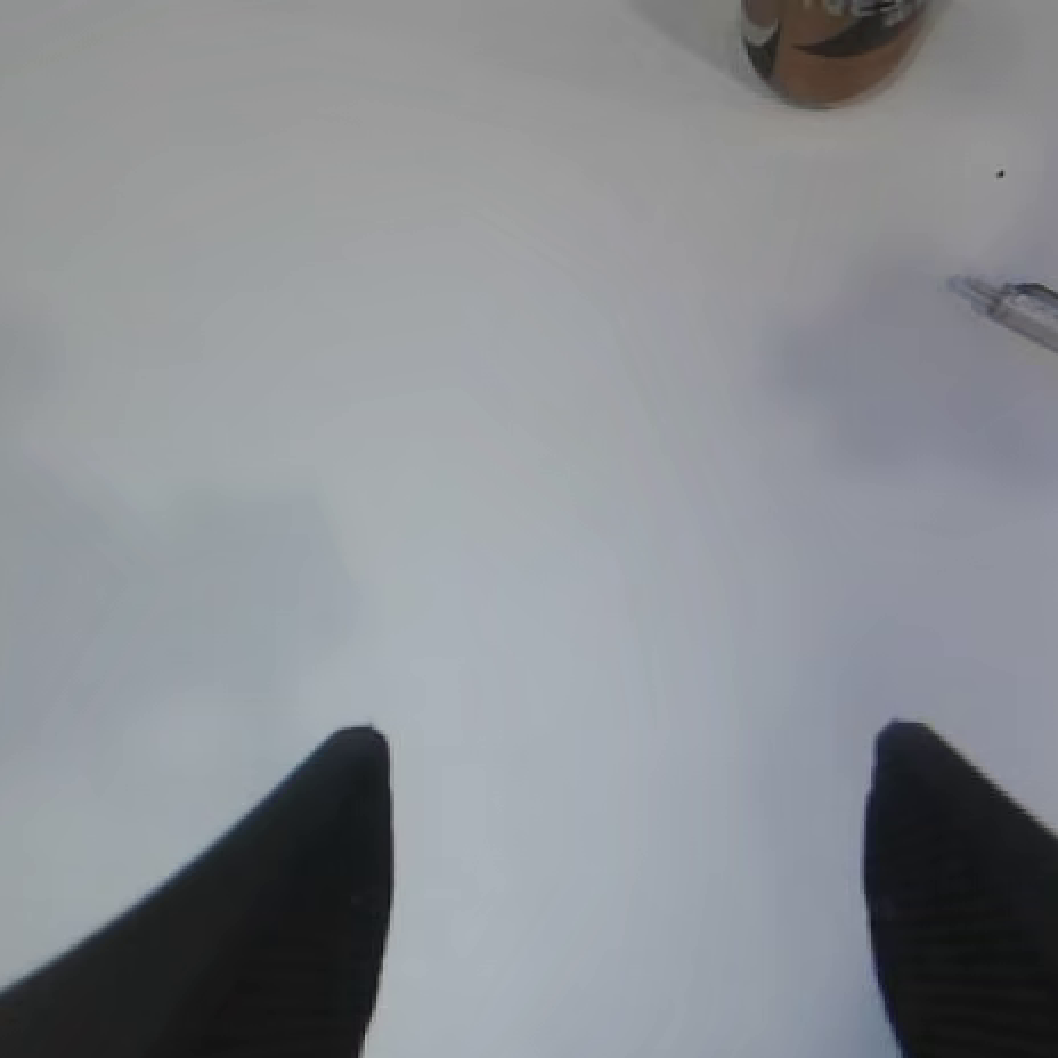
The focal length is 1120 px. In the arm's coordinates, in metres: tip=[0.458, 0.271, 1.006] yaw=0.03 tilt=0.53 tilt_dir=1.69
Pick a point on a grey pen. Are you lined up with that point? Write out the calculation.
Grey pen: at (1040, 313)
Spot straight below the gripper: (656, 728)
Offset right in the picture ~ 0.118 m
Offset up in the picture ~ 0.129 m
Picture right, in the arm's axes = (cos(yaw), sin(yaw)) = (cos(0.03), sin(0.03)) = (1.000, 0.030)
Picture up, in the arm's axes = (-sin(yaw), cos(yaw)) = (-0.030, 1.000)
Move = offset right * picture right + offset up * picture up = 0.118 * (1.000, 0.030) + 0.129 * (-0.030, 1.000) = (0.114, 0.133) m
Goal = tip + move = (0.458, 0.271) + (0.114, 0.133) = (0.572, 0.404) m
Distance to move = sqrt(0.114**2 + 0.133**2) = 0.175 m
Lined up (within 0.02 m)? 0.175 >= 0.02, so no
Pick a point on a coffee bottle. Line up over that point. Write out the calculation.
Coffee bottle: at (822, 51)
Spot straight below the gripper: (656, 728)
Offset right in the picture ~ 0.049 m
Offset up in the picture ~ 0.201 m
Picture right, in the arm's axes = (cos(yaw), sin(yaw)) = (cos(0.03), sin(0.03)) = (1.000, 0.030)
Picture up, in the arm's axes = (-sin(yaw), cos(yaw)) = (-0.030, 1.000)
Move = offset right * picture right + offset up * picture up = 0.049 * (1.000, 0.030) + 0.201 * (-0.030, 1.000) = (0.043, 0.202) m
Goal = tip + move = (0.458, 0.271) + (0.043, 0.202) = (0.501, 0.473) m
Distance to move = sqrt(0.043**2 + 0.202**2) = 0.207 m
Already lined up (within 0.02 m)? 0.207 >= 0.02, so no
